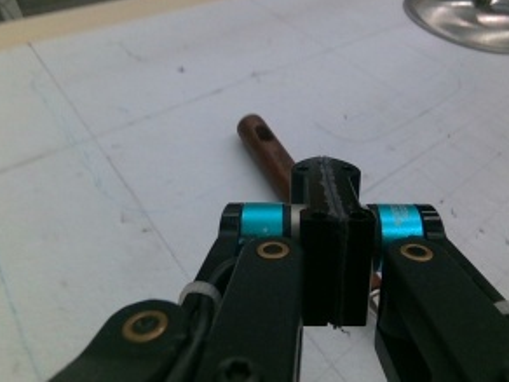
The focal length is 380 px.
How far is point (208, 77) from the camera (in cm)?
28.2
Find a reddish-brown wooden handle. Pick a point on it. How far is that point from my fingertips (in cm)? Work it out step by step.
Where the fingertips would meet: at (318, 197), depth ≈ 11.4 cm
Reddish-brown wooden handle: at (260, 142), depth ≈ 21.8 cm
Forward = object depth - fingertip depth = 21.8 - 11.4 = 10.4 cm
Right of the fingertips ≈ -2.4 cm
Down from the fingertips ≈ -2.5 cm
Total distance = √(forward² + right² + down²) = √(10.4² + (-2.4)² + (-2.5)²) = 11.0 cm
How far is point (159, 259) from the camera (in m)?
0.179
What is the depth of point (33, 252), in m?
0.175
